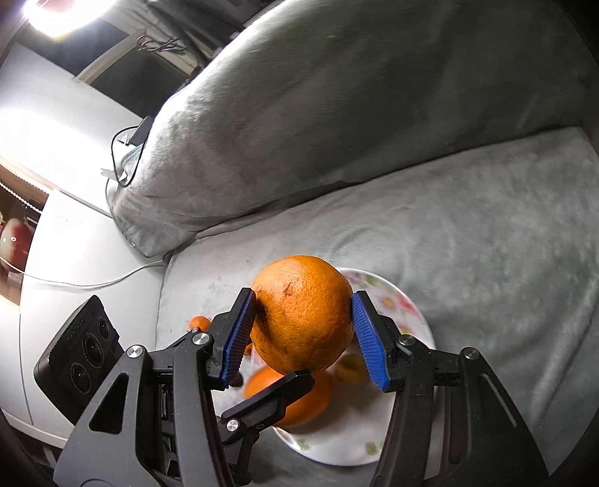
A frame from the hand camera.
whether the point at 296,380 is farther from the viewer than the point at 346,214
Write 1 for yes and 0 for no.
0

whether the point at 418,80 is farther from the viewer than the point at 234,410
Write 1 for yes and 0 for no.
1

whether the point at 286,421 is farther from the viewer than the point at 369,140
Write 1 for yes and 0 for no.
0

How far away from the viewer does the point at 248,141 sit? Tell me briefly.
Looks like 0.196m.

